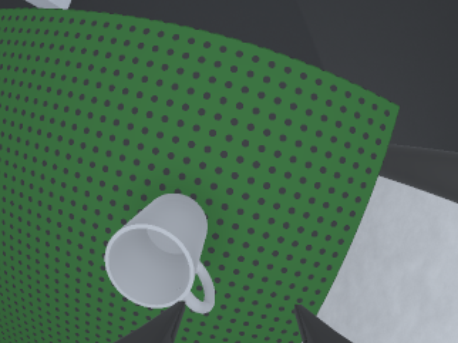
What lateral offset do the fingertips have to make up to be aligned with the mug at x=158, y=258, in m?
0.082 metres to the left, more or less.
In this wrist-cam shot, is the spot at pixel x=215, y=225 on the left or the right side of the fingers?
Pretty sure it's left.
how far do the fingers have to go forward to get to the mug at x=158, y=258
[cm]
Around 12.7 centimetres to go.
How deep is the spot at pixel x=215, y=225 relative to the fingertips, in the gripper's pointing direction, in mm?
About 151 millimetres.
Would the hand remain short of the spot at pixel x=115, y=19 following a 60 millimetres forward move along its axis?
yep
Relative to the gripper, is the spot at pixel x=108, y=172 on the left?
yep
